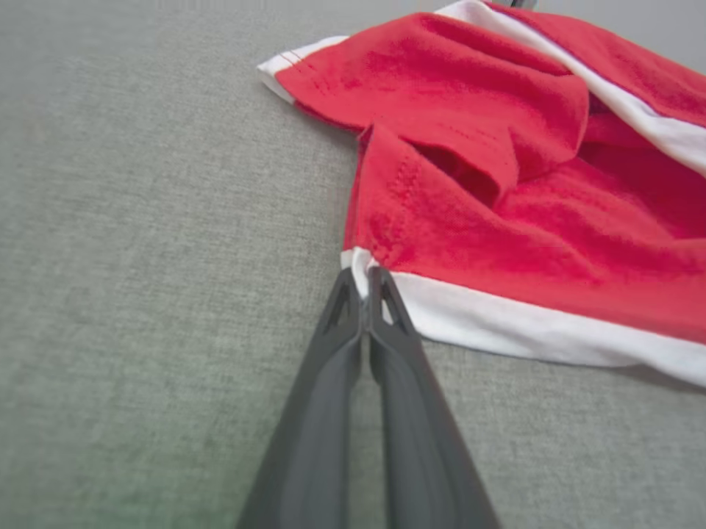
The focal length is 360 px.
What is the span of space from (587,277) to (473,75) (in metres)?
0.101

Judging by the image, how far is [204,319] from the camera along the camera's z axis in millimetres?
102

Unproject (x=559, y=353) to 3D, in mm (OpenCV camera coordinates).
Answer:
(67, 29, 113)

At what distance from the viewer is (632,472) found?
9.7 cm

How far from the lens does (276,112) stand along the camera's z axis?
0.162 metres

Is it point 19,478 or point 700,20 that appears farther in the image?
point 700,20

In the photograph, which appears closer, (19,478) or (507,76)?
(19,478)

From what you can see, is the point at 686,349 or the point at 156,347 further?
the point at 686,349

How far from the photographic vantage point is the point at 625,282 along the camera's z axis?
13.0cm

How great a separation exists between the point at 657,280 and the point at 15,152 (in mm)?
237

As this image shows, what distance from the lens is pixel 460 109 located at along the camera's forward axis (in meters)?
0.156

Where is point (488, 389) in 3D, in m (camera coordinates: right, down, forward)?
(0.040, 0.036, 0.104)

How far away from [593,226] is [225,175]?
140mm

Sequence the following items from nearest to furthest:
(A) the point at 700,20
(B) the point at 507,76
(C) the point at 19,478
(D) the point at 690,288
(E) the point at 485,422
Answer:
(C) the point at 19,478
(E) the point at 485,422
(D) the point at 690,288
(B) the point at 507,76
(A) the point at 700,20

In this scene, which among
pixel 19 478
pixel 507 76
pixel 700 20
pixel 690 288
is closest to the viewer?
pixel 19 478

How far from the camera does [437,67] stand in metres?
0.159

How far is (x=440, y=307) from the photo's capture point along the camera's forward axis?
11.1 cm

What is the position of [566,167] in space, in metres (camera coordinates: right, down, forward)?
(0.100, -0.045, 0.161)

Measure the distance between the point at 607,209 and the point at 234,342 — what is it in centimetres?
15.3

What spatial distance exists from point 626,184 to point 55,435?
22.4 cm

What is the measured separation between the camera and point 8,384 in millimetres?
85

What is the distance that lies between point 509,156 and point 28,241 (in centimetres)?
16.0

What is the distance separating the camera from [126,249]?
0.109m
